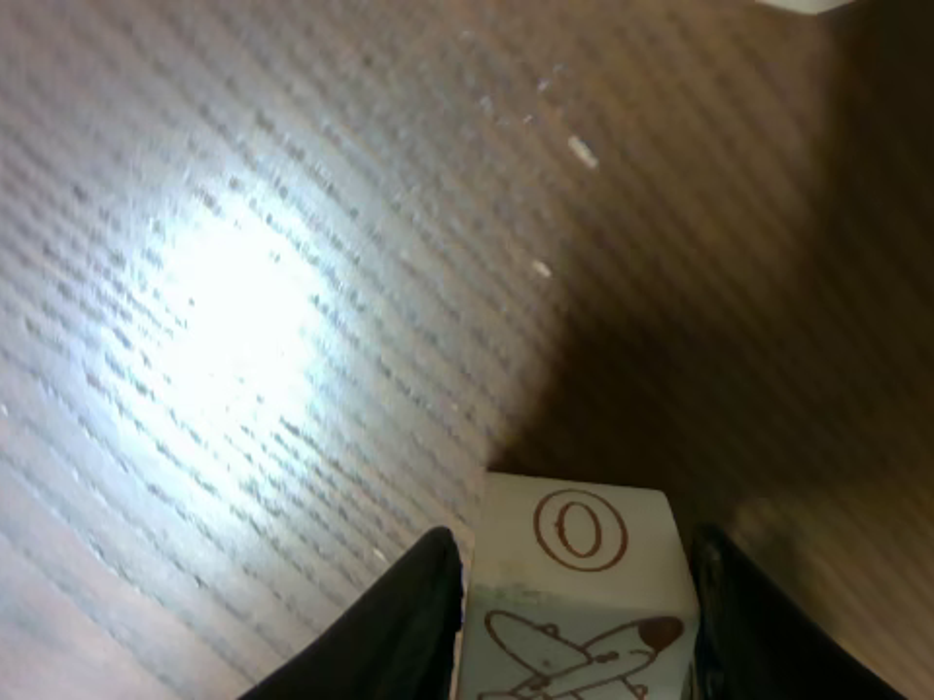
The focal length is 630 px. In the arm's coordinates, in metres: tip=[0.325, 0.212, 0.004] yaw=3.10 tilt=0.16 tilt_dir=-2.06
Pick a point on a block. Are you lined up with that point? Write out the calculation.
Block: pixel (582, 601)
Going straight down, the gripper lands at: (561, 578)
Error right in the picture ~ 0.002 m
Error up in the picture ~ 0.008 m (as if seen from straight overhead; perspective puts the point's pixel below the landing spot)
Picture right, in the arm's axes = (cos(yaw), sin(yaw)) = (cos(3.10), sin(3.10)) = (-0.999, 0.042)
Picture up, in the arm's axes = (-sin(yaw), cos(yaw)) = (-0.042, -0.999)
Move = error right * picture right + error up * picture up = 0.002 * (-0.999, 0.042) + 0.008 * (-0.042, -0.999) = (-0.002, -0.008) m
Goal = tip + move = (0.325, 0.212) + (-0.002, -0.008) = (0.323, 0.204) m
Distance to move = sqrt((-0.002)**2 + (-0.008)**2) = 0.008 m
Lined up (within 0.02 m)? 0.008 < 0.02, so yes
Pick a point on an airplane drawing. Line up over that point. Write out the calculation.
Airplane drawing: pixel (582, 669)
Going straight down, the gripper lands at: (561, 578)
Error right in the picture ~ 0.001 m
Error up in the picture ~ -0.002 m
Picture right, in the arm's axes = (cos(yaw), sin(yaw)) = (cos(3.10), sin(3.10)) = (-0.999, 0.042)
Picture up, in the arm's axes = (-sin(yaw), cos(yaw)) = (-0.042, -0.999)
Move = error right * picture right + error up * picture up = 0.001 * (-0.999, 0.042) + (-0.002) * (-0.042, -0.999) = (-0.001, 0.002) m
Goal = tip + move = (0.325, 0.212) + (-0.001, 0.002) = (0.324, 0.214) m
Distance to move = sqrt((-0.001)**2 + 0.002**2) = 0.002 m
Already lined up (within 0.02 m)? 0.002 < 0.02, so yes
